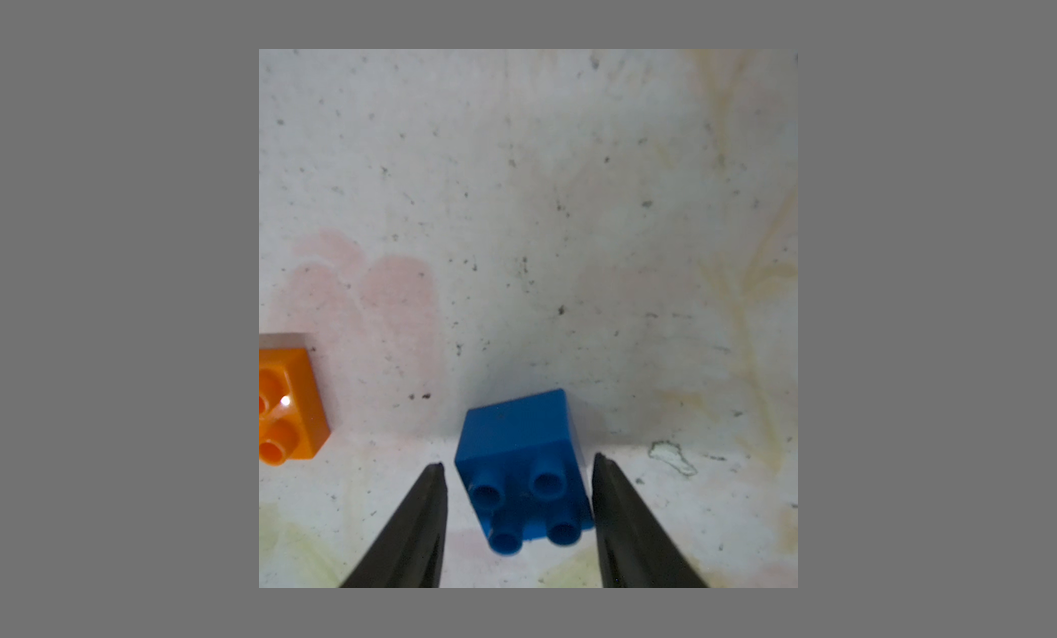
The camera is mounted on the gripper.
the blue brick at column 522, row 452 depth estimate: 8.6 centimetres
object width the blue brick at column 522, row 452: 2.9 centimetres
